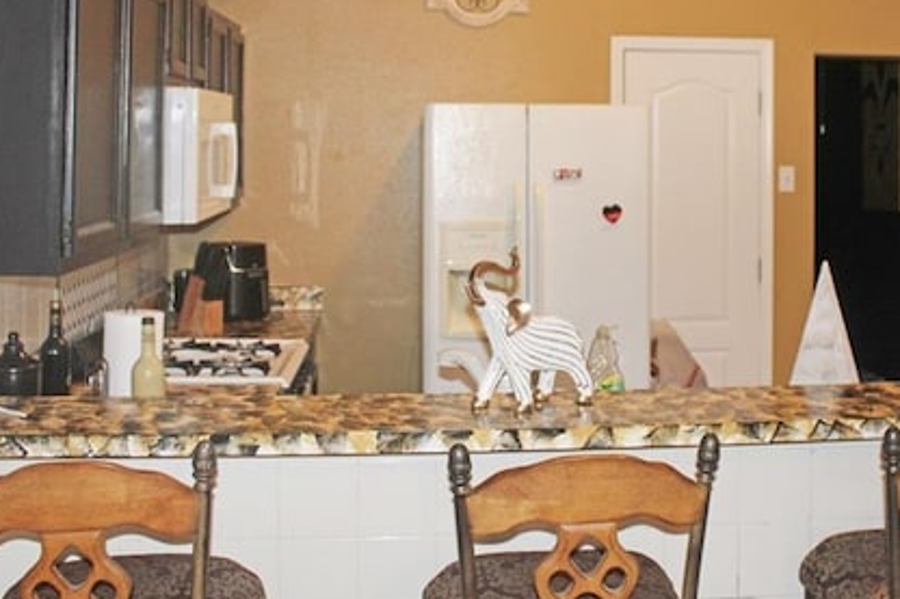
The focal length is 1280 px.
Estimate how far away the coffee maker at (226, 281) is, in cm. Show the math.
Endpoints: (231, 241), (231, 322)
Actual span ≈ 32.5 cm
Span in pixels = 322 - 241 = 81 px
Distance = focal length · actual span / span in pixels = 1280 · 32.5 / 81 = 513.6 cm
